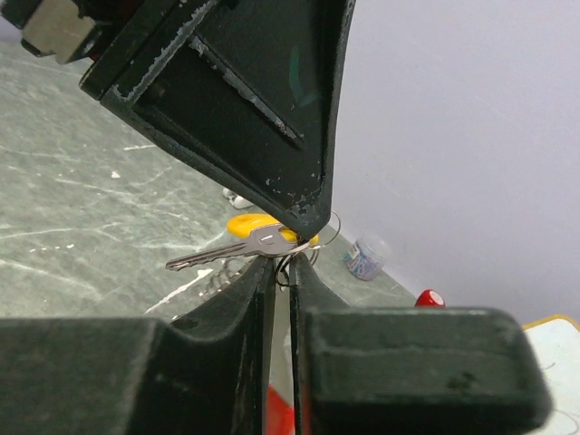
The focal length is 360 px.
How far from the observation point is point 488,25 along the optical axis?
0.48 metres

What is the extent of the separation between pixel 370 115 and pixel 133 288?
17.35 inches

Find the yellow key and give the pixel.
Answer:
[249, 223]

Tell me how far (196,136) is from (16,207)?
358 millimetres

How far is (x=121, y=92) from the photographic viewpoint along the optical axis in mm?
76

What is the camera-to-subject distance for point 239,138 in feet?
0.33

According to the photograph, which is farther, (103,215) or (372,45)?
(372,45)

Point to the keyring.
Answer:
(336, 227)

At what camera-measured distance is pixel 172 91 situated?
0.09 meters

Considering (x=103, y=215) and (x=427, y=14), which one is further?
(x=427, y=14)

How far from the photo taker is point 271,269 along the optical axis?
0.13 metres

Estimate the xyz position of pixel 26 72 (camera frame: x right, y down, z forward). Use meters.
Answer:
(-0.400, -0.211, 0.522)

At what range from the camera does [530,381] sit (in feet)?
0.10

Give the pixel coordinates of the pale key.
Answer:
(237, 251)

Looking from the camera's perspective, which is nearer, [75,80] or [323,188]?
[323,188]

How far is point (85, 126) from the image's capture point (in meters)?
0.50

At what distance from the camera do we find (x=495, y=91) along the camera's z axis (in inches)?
19.64

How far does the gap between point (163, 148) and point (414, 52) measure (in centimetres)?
54.1

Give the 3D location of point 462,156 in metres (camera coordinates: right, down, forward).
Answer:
(0.254, -0.090, 0.544)

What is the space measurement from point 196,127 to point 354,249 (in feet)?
1.60
